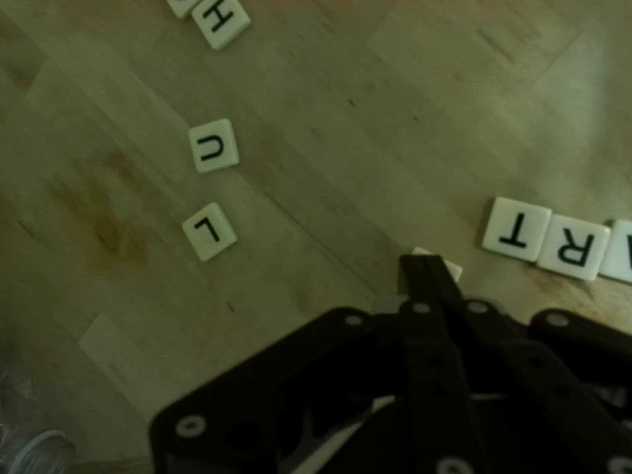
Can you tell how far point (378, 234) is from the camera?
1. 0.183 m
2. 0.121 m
1. 0.183 m
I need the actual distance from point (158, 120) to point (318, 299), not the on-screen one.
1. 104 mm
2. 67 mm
1. 104 mm
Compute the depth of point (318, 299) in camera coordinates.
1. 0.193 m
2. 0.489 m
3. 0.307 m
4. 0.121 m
1. 0.193 m
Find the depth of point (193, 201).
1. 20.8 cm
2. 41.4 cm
1. 20.8 cm
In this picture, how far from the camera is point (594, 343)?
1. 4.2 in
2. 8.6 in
1. 4.2 in
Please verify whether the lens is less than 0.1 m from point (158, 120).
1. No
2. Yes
1. No
